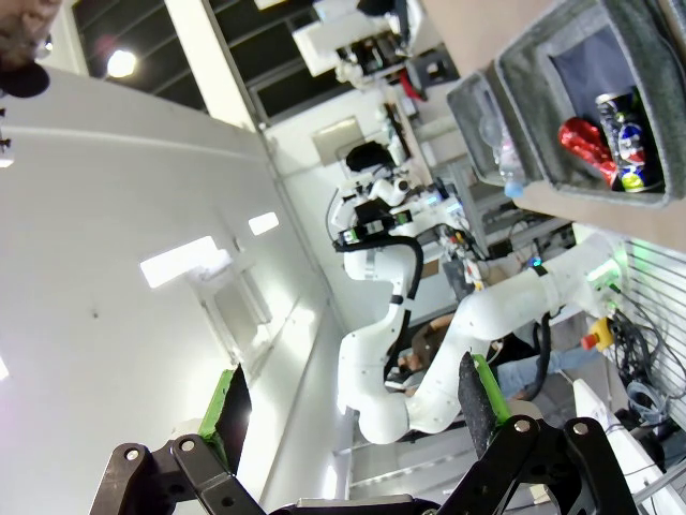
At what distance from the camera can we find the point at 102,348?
1.74 meters

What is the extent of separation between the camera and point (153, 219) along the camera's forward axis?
106.43 inches

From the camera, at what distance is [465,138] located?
33.04 inches

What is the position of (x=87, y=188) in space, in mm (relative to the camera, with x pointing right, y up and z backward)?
(-1607, 491, -2091)

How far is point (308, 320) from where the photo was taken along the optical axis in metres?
4.88

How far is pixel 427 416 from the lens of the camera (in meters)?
0.81

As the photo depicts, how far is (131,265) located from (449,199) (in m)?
2.03

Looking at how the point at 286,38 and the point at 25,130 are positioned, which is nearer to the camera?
the point at 25,130

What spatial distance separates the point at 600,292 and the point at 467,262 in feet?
5.46

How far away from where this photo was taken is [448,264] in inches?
114.76

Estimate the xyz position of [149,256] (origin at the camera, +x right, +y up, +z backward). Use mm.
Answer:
(-1306, 61, -2463)

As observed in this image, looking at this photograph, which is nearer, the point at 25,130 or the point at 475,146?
the point at 475,146

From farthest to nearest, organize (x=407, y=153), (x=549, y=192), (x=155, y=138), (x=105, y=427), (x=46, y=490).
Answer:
(x=155, y=138) → (x=407, y=153) → (x=105, y=427) → (x=46, y=490) → (x=549, y=192)

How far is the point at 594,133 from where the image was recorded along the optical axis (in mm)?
417

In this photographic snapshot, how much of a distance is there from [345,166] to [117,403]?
5.12m

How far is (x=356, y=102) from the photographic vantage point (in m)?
5.87

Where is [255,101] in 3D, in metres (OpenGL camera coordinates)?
(-1.271, 2.446, -5.406)

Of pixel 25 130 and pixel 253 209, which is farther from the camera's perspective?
pixel 253 209

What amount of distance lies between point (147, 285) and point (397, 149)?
1.84m

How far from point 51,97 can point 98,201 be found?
2.763 ft

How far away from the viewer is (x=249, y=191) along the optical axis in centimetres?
489.4

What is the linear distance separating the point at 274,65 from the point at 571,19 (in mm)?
5713

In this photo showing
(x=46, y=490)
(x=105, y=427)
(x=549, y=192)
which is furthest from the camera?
(x=105, y=427)
